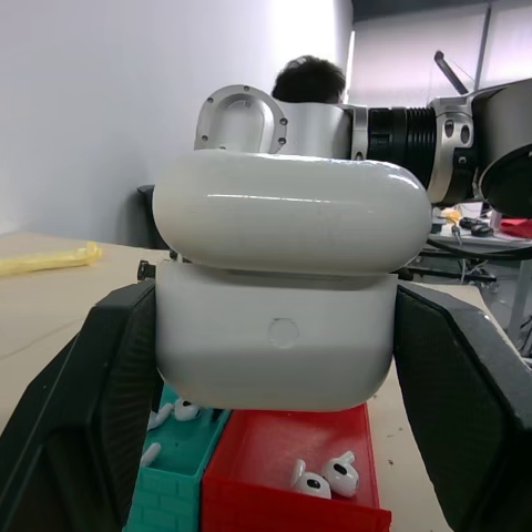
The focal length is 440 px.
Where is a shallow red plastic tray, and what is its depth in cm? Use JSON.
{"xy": [247, 495], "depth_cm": 16.6}
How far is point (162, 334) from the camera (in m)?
0.089
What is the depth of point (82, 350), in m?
0.068
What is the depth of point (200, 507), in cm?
17.4
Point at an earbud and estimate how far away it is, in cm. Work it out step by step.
Pixel: (340, 476)
Endpoints: (326, 479), (357, 472)
Apparent size = sqrt((357 - 326)^2 + (479 - 472)^2) = 32 px
True size ≈ 1.6 cm
Distance = focal length * true size / apparent size = 440 * 1.6 / 32 = 22.0 cm
